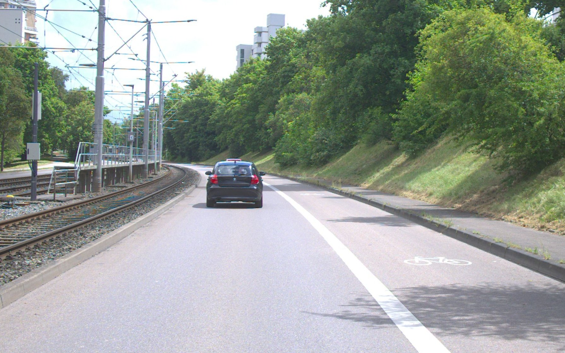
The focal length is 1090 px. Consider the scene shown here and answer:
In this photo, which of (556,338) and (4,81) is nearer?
(556,338)

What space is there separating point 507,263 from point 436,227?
26.4ft

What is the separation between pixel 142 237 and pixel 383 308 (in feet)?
31.7

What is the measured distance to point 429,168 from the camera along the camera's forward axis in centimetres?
4323

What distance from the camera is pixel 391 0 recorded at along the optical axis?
2170 inches

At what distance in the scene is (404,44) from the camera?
185 ft

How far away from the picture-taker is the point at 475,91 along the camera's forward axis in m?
27.2

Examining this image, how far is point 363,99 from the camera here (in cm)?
5823

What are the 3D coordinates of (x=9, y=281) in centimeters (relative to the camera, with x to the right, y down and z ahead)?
(-304, 117, 1210)

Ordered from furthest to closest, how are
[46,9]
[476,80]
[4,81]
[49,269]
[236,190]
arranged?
[4,81] > [46,9] > [236,190] > [476,80] > [49,269]

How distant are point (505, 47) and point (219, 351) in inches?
793

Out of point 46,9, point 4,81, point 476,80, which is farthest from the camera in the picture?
point 4,81

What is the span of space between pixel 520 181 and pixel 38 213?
1224 centimetres

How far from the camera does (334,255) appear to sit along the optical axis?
17.5 m

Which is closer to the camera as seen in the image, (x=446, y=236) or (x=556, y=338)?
(x=556, y=338)

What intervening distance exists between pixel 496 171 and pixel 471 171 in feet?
10.4

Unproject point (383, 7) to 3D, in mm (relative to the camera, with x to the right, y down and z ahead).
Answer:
(5366, -8954, 57855)

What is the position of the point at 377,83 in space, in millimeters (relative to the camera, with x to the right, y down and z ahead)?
(4885, -4782, 56084)

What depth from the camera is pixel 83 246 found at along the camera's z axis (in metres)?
17.4

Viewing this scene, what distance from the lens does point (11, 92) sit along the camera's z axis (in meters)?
73.1

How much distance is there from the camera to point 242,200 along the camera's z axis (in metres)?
32.2

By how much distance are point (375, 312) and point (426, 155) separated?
1486 inches

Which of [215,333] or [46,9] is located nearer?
[215,333]
